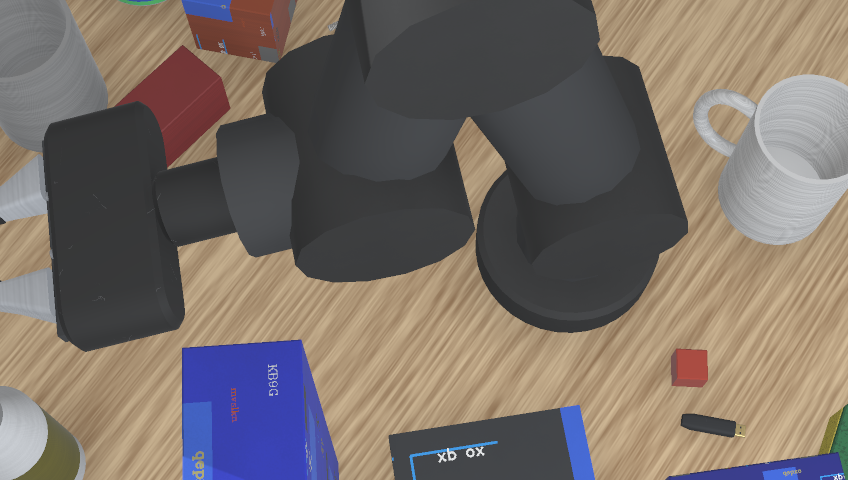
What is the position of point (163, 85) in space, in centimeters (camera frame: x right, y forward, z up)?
(-17.7, 86.5, 10.5)

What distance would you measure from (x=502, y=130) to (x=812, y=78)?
298mm

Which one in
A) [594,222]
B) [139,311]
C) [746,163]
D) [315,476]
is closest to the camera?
[315,476]

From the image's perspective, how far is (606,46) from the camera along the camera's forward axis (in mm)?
932

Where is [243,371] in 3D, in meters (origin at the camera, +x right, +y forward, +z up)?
(-0.079, 0.557, -0.058)

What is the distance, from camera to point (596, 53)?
1.976 feet

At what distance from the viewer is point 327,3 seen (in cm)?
94.4

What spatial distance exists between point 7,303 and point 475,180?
35.2cm

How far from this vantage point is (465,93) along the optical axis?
514mm

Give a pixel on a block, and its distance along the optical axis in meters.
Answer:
(689, 368), 0.823 meters

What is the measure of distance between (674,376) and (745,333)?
6.3 cm

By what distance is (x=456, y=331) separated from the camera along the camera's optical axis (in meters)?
0.853

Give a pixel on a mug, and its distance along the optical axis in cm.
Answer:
(796, 142), 88.4 cm

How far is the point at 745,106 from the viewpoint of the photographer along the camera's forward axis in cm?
81.4

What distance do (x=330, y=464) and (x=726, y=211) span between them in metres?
0.337

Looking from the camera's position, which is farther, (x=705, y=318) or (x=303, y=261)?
(x=705, y=318)

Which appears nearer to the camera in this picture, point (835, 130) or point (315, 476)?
point (315, 476)

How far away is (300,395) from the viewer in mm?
553

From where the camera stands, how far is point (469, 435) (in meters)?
0.805
